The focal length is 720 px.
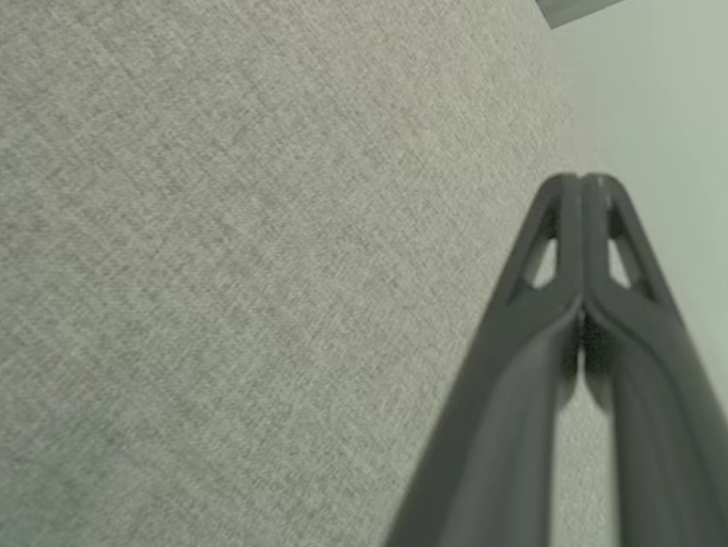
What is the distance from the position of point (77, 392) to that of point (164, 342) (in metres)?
0.020

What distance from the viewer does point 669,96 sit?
2.433 ft

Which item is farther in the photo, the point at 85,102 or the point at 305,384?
the point at 305,384

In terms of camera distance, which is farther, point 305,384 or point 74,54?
point 305,384

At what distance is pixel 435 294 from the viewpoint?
0.812 ft

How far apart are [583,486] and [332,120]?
17.6 centimetres

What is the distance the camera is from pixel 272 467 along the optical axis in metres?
0.193

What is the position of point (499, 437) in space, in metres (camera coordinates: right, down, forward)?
(0.012, 0.014, 0.065)

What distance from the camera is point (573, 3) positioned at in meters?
0.713

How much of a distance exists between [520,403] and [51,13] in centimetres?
14.9

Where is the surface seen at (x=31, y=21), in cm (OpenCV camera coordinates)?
(-7.0, -5.5, 16.7)

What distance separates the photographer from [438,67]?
0.914 ft

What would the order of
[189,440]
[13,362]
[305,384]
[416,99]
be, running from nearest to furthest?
[13,362], [189,440], [305,384], [416,99]

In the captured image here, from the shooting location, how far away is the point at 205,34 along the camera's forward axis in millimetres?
199

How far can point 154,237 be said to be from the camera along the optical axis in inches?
7.08

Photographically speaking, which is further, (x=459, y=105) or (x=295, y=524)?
(x=459, y=105)

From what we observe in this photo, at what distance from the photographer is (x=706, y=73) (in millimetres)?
706

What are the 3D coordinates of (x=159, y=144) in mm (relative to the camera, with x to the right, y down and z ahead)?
(-48, -32, 184)

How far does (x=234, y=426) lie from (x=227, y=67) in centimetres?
9.3

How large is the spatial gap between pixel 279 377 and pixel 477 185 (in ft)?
0.395

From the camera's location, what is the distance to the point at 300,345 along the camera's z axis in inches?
8.05

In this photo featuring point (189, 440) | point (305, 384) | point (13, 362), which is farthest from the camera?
point (305, 384)

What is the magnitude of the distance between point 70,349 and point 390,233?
101 millimetres
